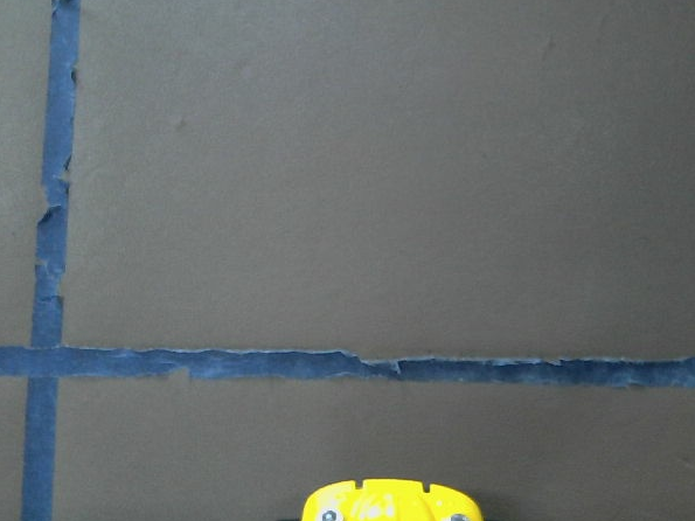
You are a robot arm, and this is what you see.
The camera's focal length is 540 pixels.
(1) Find the distance between the point at [310, 130] and the camera. (Unit: centimetres)
Solution: 18.2
(2) How far into the scene is the point at [207, 286], counting from the camera, in centimetres?
Solution: 17.8
(3) Please report the distance between the lens and the point at [582, 258]. (Unit: centimetres)
Solution: 17.4
(4) what is distance of the point at [46, 322] to the camera
(Unit: centimetres)
Solution: 17.8
(5) Q: distance between the point at [526, 99] and the point at [88, 159], in centimetres?
Solution: 14.9
(6) Give me the range from the camera to the point at [268, 75]. (Unit: centimetres)
Solution: 18.5
(7) please estimate depth for the point at [526, 99]
(Unit: centimetres)
Solution: 18.1
